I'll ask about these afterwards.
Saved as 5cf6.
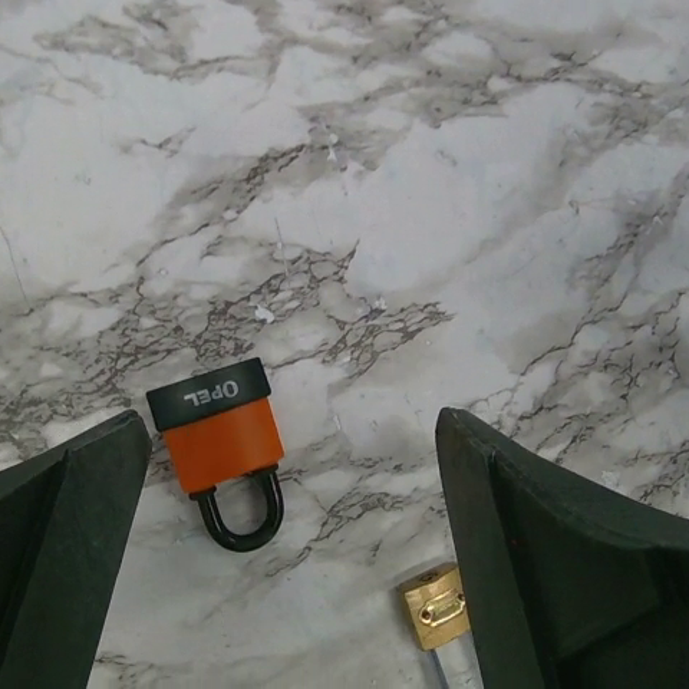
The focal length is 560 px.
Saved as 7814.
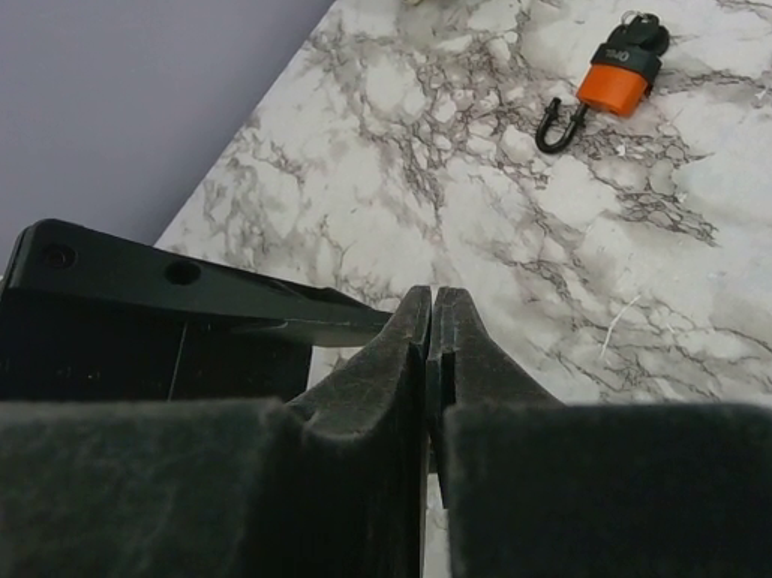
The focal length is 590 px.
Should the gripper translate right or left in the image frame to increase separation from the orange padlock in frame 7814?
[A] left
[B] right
[A]
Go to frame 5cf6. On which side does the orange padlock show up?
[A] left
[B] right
[A]
